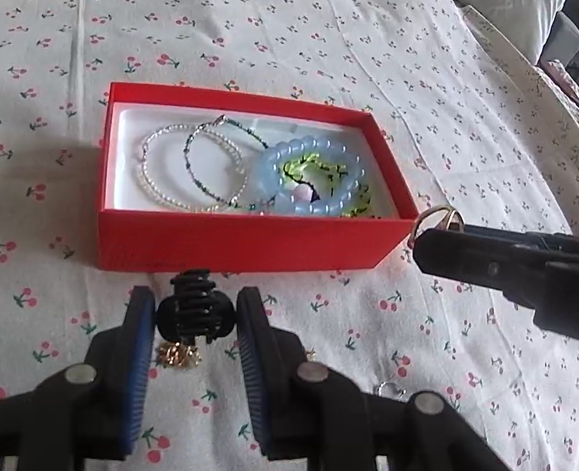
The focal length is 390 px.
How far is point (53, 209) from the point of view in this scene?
0.624ft

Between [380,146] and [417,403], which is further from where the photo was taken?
[380,146]

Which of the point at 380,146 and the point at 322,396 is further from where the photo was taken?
the point at 380,146

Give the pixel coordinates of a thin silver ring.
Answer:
(391, 391)

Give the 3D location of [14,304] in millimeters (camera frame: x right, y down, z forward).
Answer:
(-131, 37, 156)

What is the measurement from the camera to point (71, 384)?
6.8 cm

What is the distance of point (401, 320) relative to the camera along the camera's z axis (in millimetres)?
249

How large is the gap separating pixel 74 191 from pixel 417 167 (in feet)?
0.926

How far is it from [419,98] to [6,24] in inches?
17.08

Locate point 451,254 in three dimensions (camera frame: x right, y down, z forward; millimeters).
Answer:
(63, 8, 142)

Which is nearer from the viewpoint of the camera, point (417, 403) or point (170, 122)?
point (417, 403)

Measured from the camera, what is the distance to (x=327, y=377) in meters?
0.082

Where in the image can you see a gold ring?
(439, 218)

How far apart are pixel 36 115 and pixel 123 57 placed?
0.089m

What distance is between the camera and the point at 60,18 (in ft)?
0.871

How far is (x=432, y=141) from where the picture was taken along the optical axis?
372 mm

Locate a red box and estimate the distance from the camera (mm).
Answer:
(248,241), 195 mm

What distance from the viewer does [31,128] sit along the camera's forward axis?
20.5cm

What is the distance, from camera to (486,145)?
16.63 inches

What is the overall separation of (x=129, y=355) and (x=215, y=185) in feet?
0.452
